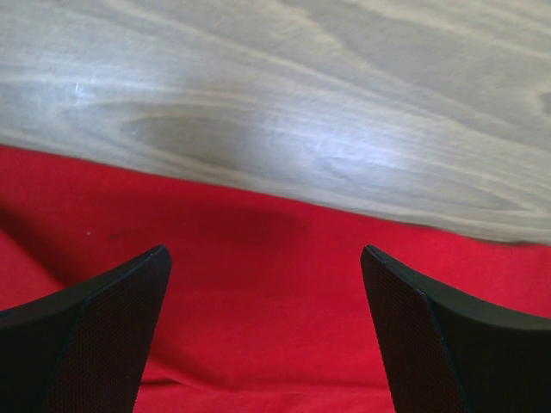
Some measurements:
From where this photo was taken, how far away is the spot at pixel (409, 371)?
around 9.6 cm
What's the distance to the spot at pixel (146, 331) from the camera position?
around 12.3 cm
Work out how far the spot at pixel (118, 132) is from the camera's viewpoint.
around 15.1 cm
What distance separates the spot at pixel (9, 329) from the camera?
around 6.2 cm
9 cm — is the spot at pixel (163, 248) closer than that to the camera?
no
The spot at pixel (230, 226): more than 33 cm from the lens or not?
no
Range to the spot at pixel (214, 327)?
around 18.8 cm
